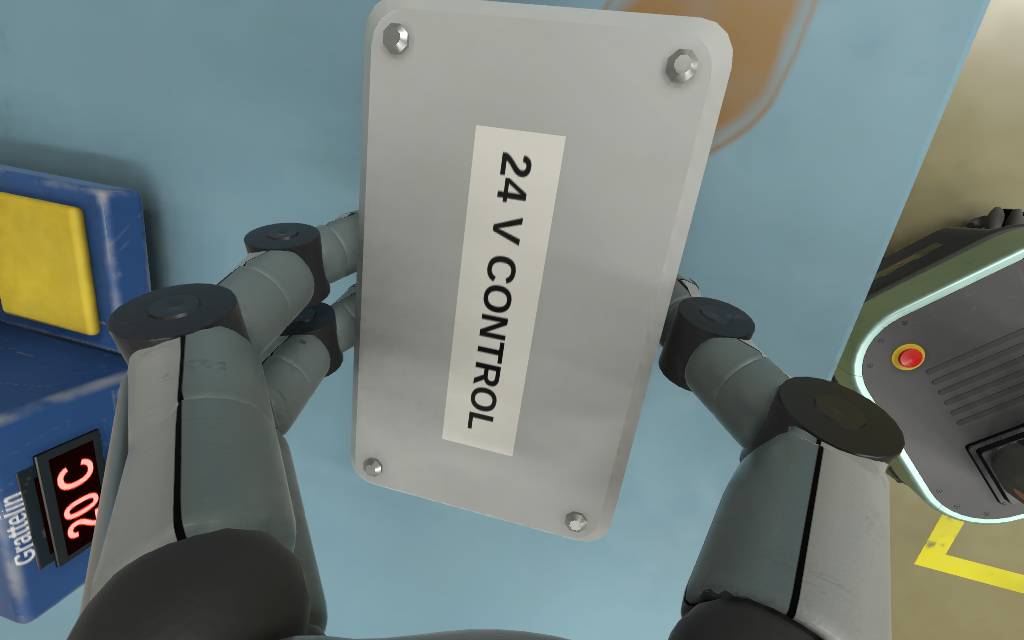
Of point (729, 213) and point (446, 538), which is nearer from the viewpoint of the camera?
point (729, 213)

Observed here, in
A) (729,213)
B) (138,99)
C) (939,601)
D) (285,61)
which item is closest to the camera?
(729,213)

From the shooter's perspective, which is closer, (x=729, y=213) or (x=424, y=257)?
(x=424, y=257)

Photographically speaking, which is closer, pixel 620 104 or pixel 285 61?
pixel 620 104

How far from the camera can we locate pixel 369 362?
0.372 ft

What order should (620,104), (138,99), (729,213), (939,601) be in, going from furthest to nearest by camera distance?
1. (939,601)
2. (138,99)
3. (729,213)
4. (620,104)

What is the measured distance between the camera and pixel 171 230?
22.8 centimetres

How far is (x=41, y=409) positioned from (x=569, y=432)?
24.5 centimetres

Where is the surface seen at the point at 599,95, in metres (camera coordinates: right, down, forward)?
(0.018, -0.046, 0.085)

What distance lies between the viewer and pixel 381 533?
25.3 centimetres

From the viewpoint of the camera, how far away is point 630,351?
9.8 cm

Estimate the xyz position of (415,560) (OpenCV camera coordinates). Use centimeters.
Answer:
(-5.9, 14.6, 25.2)

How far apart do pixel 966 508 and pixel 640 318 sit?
108.6cm

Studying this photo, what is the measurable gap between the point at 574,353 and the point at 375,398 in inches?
2.25

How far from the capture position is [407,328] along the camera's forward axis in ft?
0.356

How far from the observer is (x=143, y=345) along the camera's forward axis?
0.063 meters

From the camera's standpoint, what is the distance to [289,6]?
0.184 m

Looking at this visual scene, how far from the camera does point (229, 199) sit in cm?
21.5

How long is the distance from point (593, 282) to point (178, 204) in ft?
0.790

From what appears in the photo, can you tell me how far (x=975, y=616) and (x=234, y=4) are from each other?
1799mm

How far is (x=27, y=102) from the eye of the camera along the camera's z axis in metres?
0.226

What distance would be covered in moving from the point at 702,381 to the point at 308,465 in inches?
9.43

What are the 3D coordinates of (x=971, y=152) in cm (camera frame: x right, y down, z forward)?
(90.4, -33.0, 81.8)
